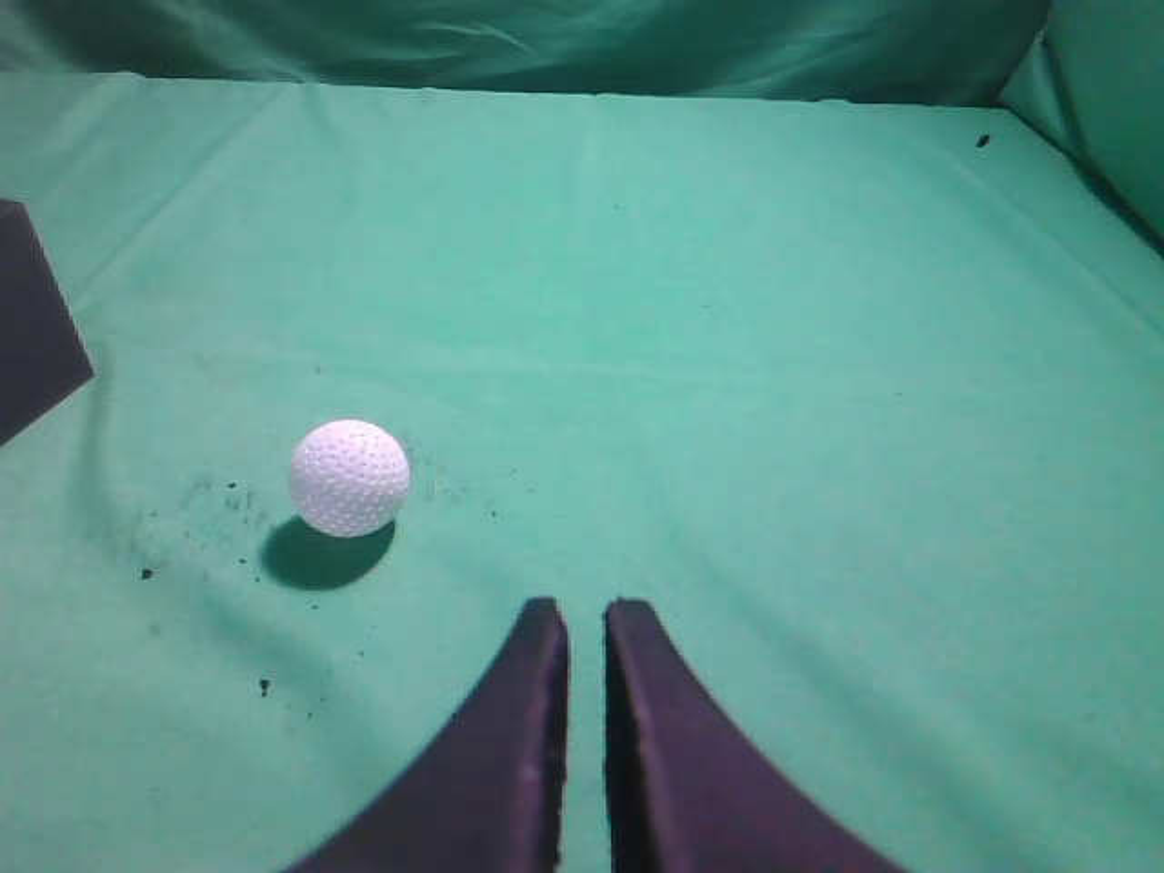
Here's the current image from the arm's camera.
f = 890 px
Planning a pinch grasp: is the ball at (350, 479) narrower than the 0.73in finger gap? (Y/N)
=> N
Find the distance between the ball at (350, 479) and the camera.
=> about 0.282m
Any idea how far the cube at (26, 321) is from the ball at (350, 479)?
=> about 0.159m
